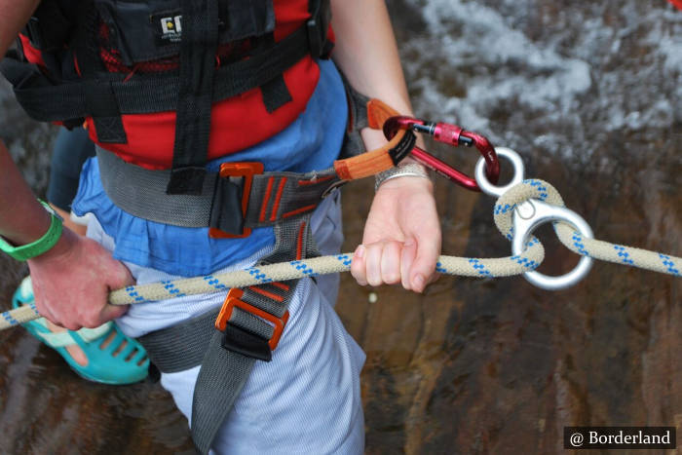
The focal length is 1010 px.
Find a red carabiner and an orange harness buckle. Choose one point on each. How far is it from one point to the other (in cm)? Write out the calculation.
Red carabiner: at (451, 139), depth: about 90.8 cm
Orange harness buckle: at (246, 192), depth: about 88.7 cm
Offset across the image: about 18.9 cm
Depth offset = 90.8 - 88.7 = 2.1 cm
Straight-line distance = sqrt(offset across the image^2 + depth offset^2) = sqrt(18.9^2 + 2.1^2) = 19.0 cm
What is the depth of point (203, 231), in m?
0.906
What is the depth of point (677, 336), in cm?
111.6
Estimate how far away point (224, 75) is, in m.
0.834
